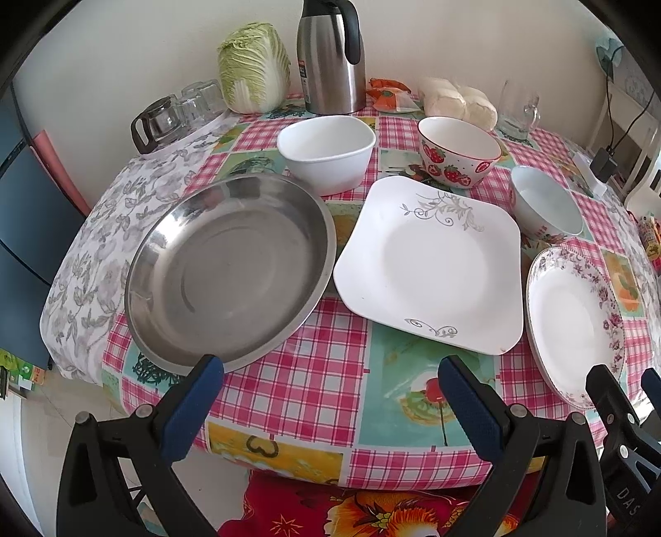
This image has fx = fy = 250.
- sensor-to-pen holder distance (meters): pen holder not visible
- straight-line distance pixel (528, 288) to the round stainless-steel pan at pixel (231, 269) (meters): 0.287
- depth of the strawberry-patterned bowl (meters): 0.222
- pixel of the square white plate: (433, 265)
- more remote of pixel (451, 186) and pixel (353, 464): pixel (451, 186)
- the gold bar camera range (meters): no gold bar in this image
